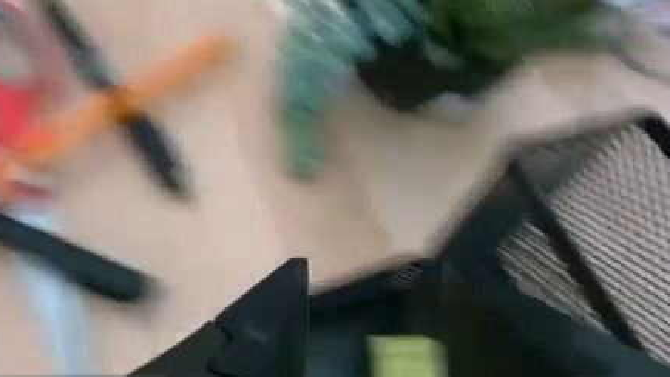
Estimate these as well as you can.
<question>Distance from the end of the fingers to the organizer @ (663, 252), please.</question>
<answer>3.3 inches.</answer>
